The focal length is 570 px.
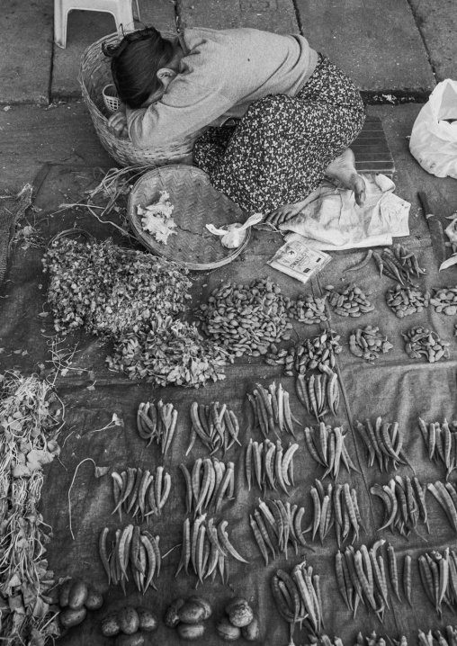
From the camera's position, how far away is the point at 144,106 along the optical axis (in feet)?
12.6

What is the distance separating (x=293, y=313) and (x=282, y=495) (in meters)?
1.28

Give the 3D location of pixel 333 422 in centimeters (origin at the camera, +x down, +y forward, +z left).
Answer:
(61, 351, -64)

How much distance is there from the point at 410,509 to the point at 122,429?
66.7 inches

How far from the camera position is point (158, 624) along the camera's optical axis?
280 cm

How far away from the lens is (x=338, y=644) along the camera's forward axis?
8.97 ft

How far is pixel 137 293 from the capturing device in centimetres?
353

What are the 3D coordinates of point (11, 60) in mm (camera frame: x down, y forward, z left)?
(-2377, 5199, 1969)

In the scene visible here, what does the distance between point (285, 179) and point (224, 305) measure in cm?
97

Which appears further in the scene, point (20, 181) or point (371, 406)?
point (20, 181)

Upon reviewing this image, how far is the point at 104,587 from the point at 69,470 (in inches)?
26.5

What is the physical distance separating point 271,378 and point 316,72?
2.18 meters

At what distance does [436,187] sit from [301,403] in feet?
7.81

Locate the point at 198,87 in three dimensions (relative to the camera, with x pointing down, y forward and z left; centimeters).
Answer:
(-146, 356, 19)

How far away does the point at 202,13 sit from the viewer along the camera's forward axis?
18.7 feet

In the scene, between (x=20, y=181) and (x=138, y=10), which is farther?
(x=138, y=10)

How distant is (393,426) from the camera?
3.48 meters

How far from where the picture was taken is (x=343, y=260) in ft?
14.2

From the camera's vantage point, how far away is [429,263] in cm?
433

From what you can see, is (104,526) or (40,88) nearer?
(104,526)

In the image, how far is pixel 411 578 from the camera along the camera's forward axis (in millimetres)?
2994

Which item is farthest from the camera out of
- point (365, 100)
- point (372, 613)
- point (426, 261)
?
point (365, 100)

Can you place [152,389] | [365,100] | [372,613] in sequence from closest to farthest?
[372,613] → [152,389] → [365,100]
